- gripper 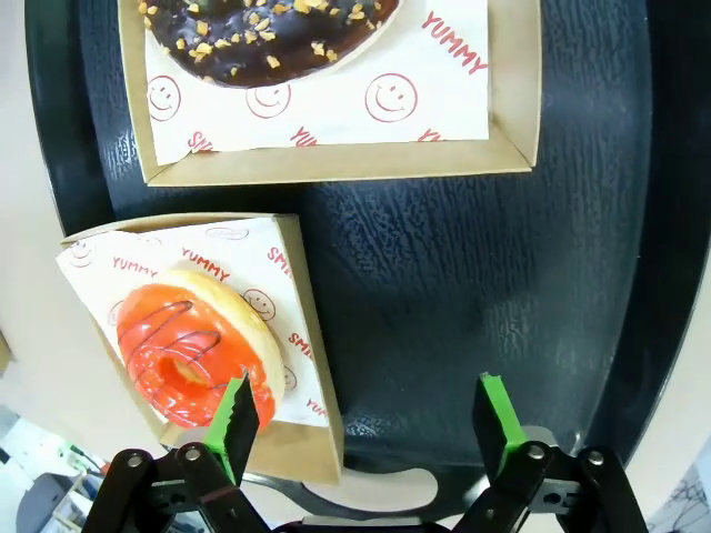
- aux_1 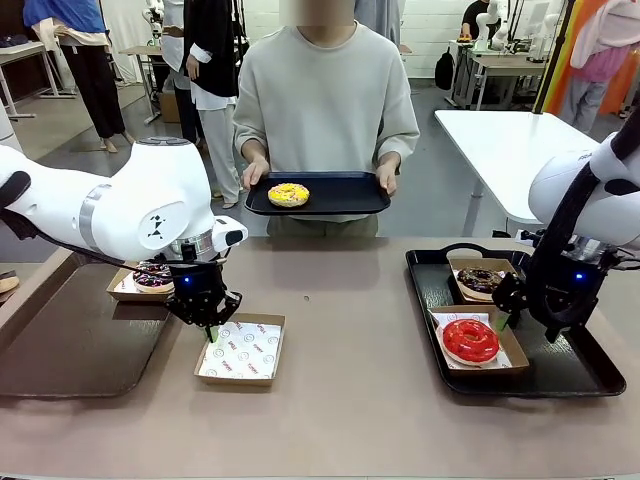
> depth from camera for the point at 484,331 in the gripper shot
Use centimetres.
16.7cm
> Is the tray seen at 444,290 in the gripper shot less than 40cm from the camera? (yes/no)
yes
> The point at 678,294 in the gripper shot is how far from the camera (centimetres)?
11.9cm
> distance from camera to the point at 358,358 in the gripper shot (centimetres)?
18.9cm
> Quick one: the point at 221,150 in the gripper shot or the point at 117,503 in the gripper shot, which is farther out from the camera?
the point at 221,150 in the gripper shot
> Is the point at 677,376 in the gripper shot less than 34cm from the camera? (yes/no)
yes
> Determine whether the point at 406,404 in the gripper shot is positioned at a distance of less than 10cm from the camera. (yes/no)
no
